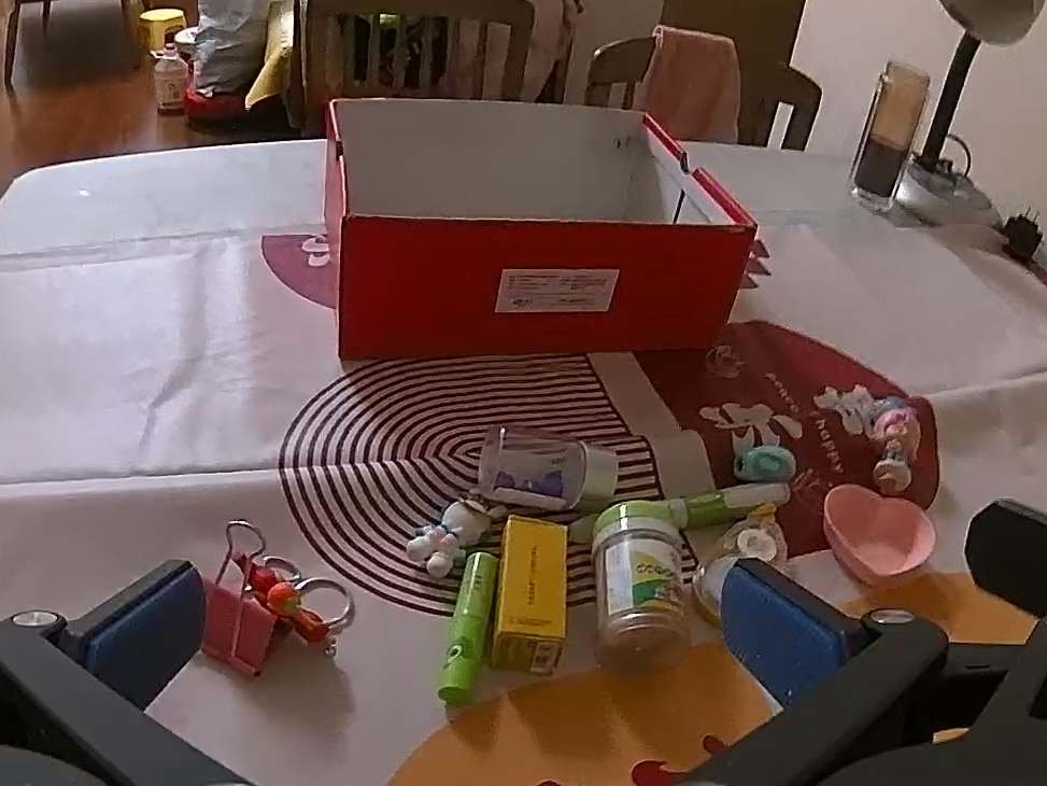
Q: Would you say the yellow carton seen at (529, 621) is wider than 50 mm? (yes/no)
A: No
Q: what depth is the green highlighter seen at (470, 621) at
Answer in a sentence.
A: The green highlighter seen at (470, 621) appears at a camera distance of 367 mm.
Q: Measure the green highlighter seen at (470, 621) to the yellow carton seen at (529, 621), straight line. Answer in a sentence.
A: The vector from the green highlighter seen at (470, 621) to the yellow carton seen at (529, 621) has a length of 30 mm.
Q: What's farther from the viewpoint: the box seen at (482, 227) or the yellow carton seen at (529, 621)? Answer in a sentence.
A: Comparing the box seen at (482, 227) with the yellow carton seen at (529, 621), the object at greater depth is the box.
